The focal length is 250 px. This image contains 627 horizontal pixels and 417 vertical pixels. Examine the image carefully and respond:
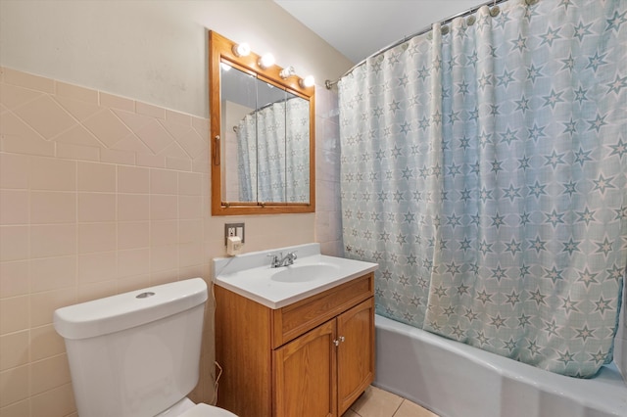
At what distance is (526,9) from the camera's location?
1176 mm

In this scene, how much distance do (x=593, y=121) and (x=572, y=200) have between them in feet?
1.09

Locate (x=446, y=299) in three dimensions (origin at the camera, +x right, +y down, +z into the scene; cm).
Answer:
(74, 50, 142)

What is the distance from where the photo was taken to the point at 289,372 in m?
1.01

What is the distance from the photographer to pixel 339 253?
2.03 metres

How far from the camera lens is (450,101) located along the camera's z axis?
1409mm

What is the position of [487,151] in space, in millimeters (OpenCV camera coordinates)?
(868, -286, 1269)

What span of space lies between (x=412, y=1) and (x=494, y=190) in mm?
1205

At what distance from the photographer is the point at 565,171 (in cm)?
111

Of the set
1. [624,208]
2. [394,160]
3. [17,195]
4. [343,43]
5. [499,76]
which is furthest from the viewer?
[343,43]

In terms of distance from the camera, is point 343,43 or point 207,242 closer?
point 207,242

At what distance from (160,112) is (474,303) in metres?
1.79

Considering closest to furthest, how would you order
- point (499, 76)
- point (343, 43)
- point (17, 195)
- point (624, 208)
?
point (17, 195) < point (624, 208) < point (499, 76) < point (343, 43)

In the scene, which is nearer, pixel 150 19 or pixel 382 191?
pixel 150 19

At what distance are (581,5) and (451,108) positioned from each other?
58 cm

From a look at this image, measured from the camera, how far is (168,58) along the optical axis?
111 centimetres

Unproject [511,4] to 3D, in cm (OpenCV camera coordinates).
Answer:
(94, -97, 120)

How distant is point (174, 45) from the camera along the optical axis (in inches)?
44.3

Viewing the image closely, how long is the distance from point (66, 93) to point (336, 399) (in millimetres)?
1662

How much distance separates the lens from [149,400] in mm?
859

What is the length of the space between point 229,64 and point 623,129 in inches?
68.2

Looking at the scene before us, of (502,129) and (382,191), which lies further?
(382,191)

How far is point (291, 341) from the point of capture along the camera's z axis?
3.33 ft
